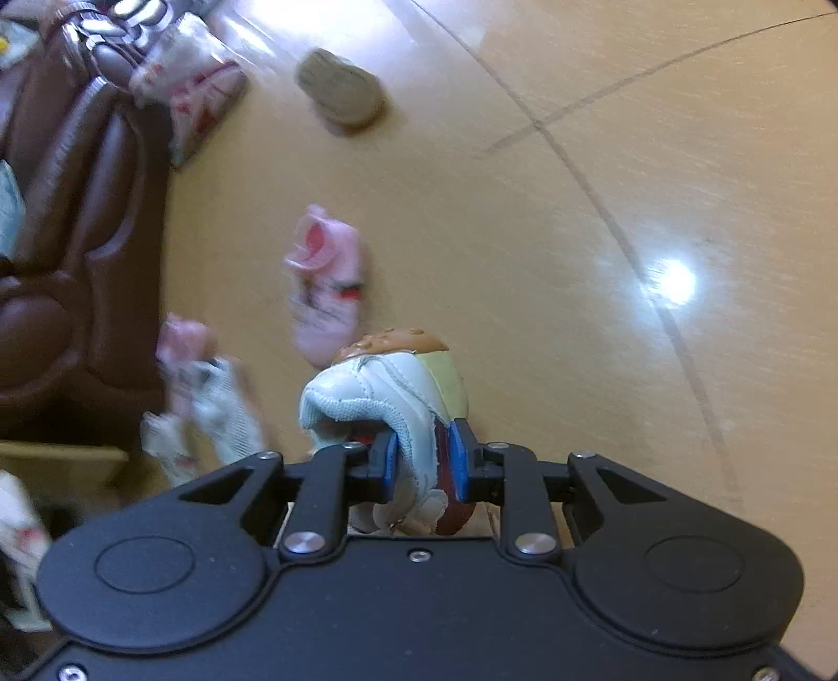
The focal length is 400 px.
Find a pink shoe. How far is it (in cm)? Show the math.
Position in the image: (324, 261)
Edge pixels: (298, 287), (362, 285)
Apparent size = √((362 − 298)² + (287 − 285)²) = 64 px
Real size ≈ 5.6 cm
Distance = focal length × real size ÷ apparent size = 400 × 5.6 ÷ 64 = 35.0 cm
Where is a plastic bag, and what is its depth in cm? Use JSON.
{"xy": [190, 72], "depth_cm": 60.7}
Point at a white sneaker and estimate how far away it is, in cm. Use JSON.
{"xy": [222, 410], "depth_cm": 36.1}
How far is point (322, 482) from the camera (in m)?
0.077
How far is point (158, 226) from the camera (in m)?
0.639
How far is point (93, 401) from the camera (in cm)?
41.9
